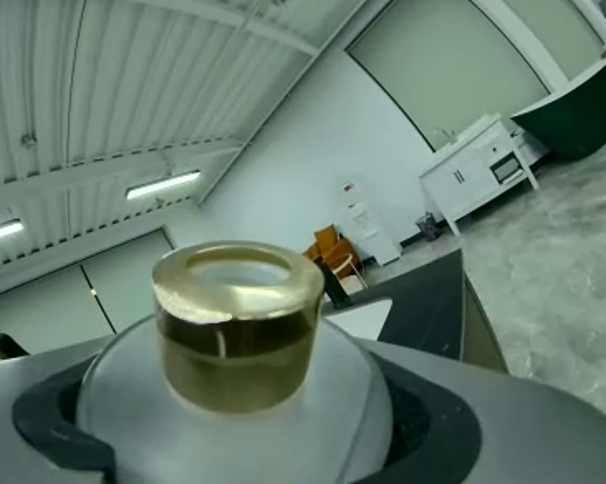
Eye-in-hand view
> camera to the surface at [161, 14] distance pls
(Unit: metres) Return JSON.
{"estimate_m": 1.22}
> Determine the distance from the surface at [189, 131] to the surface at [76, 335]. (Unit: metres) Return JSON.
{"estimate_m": 3.66}
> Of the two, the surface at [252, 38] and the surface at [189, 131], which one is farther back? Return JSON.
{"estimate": "surface at [189, 131]"}
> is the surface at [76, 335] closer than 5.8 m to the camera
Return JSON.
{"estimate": true}
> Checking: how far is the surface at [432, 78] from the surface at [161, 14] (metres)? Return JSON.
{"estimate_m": 3.00}
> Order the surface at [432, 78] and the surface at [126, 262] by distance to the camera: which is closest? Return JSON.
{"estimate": "surface at [432, 78]"}
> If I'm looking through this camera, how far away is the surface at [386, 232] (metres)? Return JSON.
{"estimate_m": 3.30}
